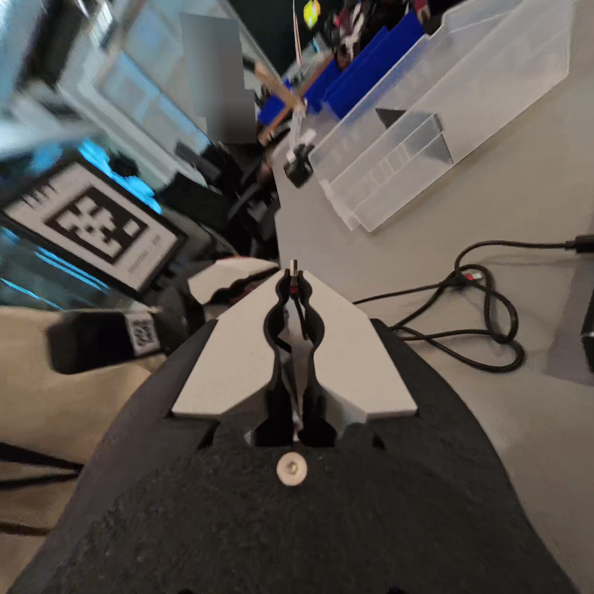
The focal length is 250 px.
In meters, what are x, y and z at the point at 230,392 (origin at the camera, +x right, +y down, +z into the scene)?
(-0.018, 0.026, 0.068)

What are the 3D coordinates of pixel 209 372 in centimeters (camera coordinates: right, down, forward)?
(-2.6, 2.3, 7.4)

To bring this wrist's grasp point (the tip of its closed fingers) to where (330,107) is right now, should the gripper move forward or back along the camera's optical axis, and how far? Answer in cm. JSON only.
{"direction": "forward", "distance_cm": 62.1}

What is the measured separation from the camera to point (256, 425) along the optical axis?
0.246 feet

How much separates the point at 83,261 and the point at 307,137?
1.054 m

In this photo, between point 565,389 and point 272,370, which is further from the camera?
point 565,389

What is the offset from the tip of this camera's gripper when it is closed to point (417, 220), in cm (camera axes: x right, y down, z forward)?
(15.6, -8.3, 16.9)

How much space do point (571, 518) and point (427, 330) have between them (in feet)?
0.436

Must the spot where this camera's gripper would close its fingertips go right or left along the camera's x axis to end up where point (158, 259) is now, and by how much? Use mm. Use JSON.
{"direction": "left", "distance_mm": 371}

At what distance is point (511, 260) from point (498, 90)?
21.5 centimetres

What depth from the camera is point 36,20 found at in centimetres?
229.3

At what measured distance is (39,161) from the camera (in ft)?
10.159

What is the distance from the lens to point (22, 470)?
0.242 metres

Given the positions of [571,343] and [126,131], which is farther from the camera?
[126,131]

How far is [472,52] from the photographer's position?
24.9 cm

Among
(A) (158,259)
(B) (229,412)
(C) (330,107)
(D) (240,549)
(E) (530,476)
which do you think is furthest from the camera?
(C) (330,107)

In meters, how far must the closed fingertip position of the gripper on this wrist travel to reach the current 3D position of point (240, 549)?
0.126

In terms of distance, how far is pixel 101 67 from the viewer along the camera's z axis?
12.150 feet

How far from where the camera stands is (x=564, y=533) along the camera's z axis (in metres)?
0.121

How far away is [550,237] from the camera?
0.656ft

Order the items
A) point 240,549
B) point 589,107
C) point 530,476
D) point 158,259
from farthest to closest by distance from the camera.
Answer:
point 158,259
point 589,107
point 530,476
point 240,549

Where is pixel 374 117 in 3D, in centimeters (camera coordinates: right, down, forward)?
(13.8, -32.0, 44.4)

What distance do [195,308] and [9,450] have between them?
0.750ft

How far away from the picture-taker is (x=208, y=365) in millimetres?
77

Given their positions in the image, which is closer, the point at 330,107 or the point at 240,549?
the point at 240,549

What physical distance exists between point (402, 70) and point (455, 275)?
0.396m

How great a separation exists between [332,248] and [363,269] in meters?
0.105
